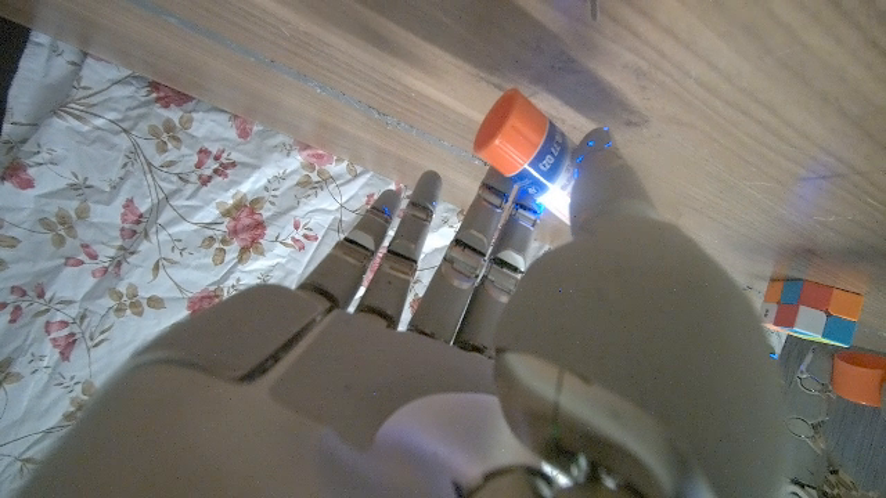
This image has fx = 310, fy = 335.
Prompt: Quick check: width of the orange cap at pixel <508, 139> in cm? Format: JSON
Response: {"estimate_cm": 2.5}

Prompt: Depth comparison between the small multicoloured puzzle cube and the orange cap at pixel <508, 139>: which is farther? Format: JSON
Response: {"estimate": "small multicoloured puzzle cube"}

